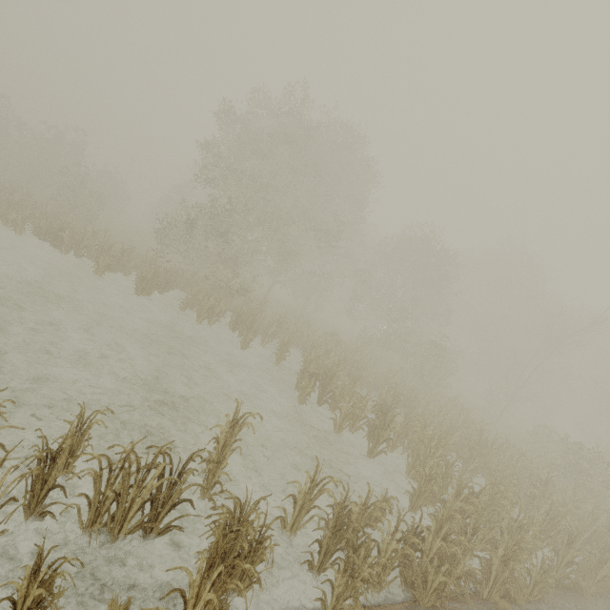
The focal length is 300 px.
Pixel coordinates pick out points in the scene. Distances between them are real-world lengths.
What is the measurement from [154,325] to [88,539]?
9.87 m

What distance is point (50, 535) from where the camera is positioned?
4.63 metres

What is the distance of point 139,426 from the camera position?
7.54 meters

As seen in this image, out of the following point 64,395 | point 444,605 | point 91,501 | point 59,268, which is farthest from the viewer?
point 59,268

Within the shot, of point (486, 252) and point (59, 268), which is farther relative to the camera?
point (486, 252)

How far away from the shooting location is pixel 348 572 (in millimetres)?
5000

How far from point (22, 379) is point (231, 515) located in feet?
21.0

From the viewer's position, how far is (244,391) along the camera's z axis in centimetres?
1148

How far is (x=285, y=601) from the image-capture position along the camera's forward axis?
5.09 metres

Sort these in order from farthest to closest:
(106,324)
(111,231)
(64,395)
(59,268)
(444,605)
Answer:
(111,231)
(59,268)
(106,324)
(64,395)
(444,605)

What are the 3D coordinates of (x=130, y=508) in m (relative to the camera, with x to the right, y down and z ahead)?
(-2.66, 3.10, 4.64)

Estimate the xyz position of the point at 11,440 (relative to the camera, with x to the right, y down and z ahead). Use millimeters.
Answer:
(-5552, 2573, 5777)

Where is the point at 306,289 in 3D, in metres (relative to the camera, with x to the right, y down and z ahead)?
(0.14, -1.52, 29.39)

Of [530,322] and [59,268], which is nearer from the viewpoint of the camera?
[59,268]

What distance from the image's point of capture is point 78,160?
32.3 m

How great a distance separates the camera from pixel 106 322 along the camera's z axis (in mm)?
11812

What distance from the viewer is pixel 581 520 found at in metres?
10.4

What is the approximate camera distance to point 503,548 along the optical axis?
21.8ft

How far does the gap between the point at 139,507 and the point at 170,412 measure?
4046 millimetres

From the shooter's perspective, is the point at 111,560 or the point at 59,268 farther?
the point at 59,268

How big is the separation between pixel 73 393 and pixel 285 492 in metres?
5.83

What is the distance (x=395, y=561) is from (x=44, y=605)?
17.6 ft
